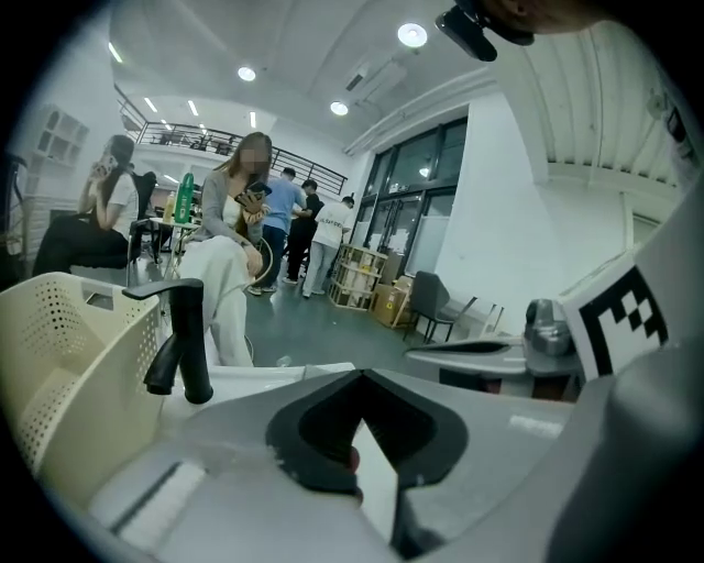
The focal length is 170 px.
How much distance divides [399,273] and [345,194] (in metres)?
3.521

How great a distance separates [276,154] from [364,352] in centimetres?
607.7

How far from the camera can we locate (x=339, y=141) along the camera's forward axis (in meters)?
4.568

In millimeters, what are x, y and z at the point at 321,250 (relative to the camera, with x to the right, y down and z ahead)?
(-497, -508, 2255)

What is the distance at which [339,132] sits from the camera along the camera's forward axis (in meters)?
4.131

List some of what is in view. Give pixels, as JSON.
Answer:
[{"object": "black faucet", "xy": [188, 342]}]

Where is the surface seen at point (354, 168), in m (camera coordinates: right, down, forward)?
(-0.089, -3.970, 4.894)

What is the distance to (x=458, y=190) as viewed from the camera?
6.950 ft

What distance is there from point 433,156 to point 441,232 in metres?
1.851

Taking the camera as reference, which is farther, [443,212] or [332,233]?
[443,212]

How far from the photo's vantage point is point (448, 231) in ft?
7.357

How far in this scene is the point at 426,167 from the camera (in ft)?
10.051

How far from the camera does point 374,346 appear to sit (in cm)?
152.2

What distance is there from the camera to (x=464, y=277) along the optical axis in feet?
6.484

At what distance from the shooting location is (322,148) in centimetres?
456.6

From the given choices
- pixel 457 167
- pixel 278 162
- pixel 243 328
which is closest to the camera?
pixel 243 328

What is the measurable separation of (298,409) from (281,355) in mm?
1119

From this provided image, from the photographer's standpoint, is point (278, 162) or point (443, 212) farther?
point (278, 162)
